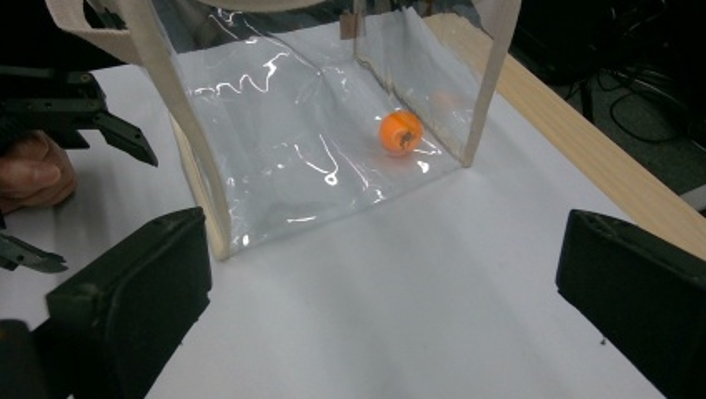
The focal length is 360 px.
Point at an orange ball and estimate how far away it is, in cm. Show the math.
Location: (400, 127)
Edges: (401, 110), (401, 153)
Apparent span = 153 - 110 = 43 px
Real span ≈ 4.2 cm
Depth = focal length · real span / apparent span = 360 · 4.2 / 43 = 35.2 cm
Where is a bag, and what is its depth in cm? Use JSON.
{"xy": [327, 95], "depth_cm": 39.6}
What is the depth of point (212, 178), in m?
0.205
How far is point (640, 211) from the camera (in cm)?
35.7
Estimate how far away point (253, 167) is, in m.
0.337
